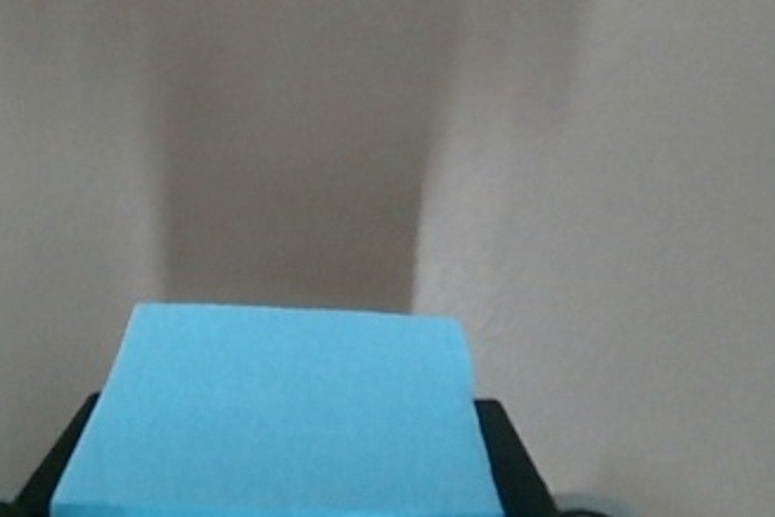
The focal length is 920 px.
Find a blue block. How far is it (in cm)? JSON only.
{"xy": [276, 508], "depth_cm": 11.6}
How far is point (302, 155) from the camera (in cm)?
21.8
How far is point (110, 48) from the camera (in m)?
0.213
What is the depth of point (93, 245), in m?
0.224
